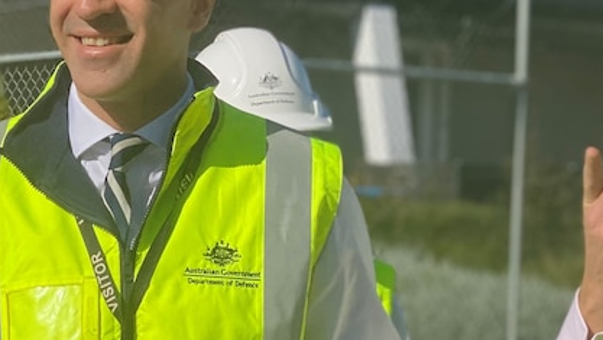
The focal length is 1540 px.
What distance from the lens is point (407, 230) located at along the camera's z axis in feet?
39.2

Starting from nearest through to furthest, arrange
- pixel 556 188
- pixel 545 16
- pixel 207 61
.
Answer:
pixel 207 61, pixel 556 188, pixel 545 16

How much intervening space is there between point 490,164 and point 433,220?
5.21 feet

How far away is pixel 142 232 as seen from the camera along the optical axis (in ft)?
8.18

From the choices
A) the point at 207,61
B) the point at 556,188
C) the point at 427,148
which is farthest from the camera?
the point at 427,148

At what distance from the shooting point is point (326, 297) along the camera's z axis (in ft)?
8.33

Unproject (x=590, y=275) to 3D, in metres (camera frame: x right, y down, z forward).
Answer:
(0.47, 0.17, 2.48)

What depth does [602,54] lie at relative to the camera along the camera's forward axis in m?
16.6

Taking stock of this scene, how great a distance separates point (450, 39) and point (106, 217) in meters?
12.4

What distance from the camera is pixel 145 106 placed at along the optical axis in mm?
2623

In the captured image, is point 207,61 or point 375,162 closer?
point 207,61

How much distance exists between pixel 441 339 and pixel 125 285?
761 centimetres

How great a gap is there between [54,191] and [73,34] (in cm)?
26

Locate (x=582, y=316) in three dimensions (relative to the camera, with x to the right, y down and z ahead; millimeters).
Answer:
(467, 243, 2538)

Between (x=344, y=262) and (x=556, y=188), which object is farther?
(x=556, y=188)

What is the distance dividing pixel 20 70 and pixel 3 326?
2.20m

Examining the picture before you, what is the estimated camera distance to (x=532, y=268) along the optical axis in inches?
462

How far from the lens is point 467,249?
12.3 metres

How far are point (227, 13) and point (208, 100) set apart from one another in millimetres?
3775

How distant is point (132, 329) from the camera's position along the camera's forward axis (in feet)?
8.05

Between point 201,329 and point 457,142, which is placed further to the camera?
point 457,142

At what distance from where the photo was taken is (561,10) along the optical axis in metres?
16.9

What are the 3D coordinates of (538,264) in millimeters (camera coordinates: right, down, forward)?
(1818, 721, 11717)
